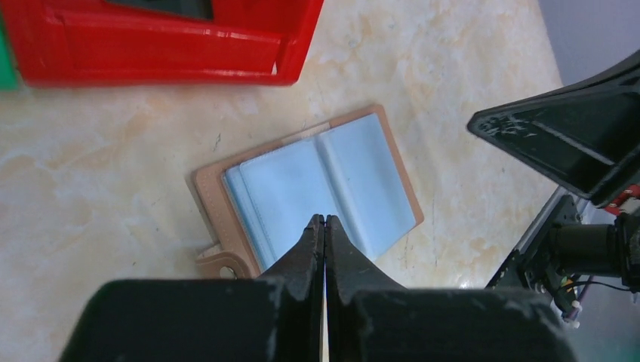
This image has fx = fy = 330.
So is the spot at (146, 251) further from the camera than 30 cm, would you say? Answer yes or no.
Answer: No.
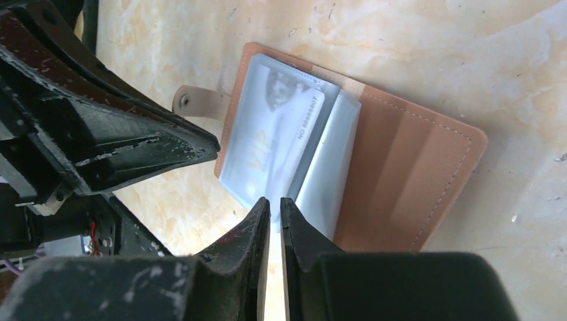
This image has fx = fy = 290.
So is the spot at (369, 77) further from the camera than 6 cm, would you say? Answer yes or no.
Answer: Yes.
